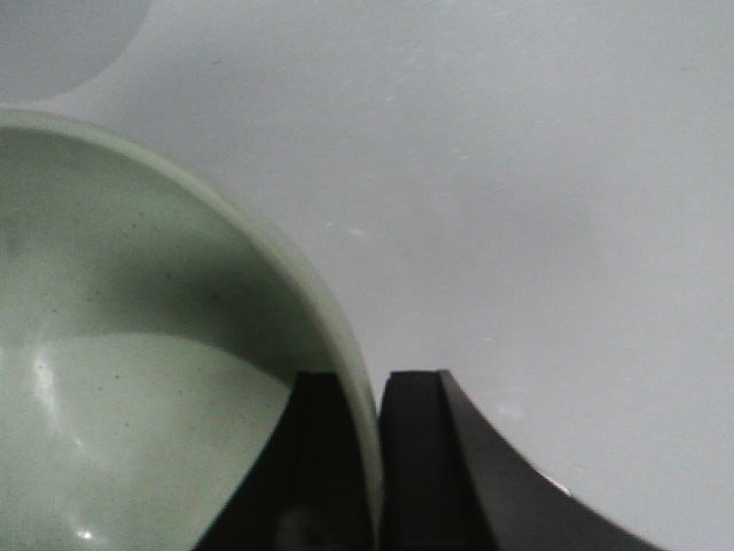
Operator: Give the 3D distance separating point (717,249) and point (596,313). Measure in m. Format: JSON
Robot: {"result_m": 0.050}
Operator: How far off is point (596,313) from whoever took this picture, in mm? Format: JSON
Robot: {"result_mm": 218}
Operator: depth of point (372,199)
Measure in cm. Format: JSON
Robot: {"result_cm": 22.9}
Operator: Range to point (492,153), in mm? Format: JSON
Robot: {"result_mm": 224}
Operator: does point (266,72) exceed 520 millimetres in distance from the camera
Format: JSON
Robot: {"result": false}
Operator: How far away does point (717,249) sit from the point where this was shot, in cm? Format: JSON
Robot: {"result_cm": 21.3}
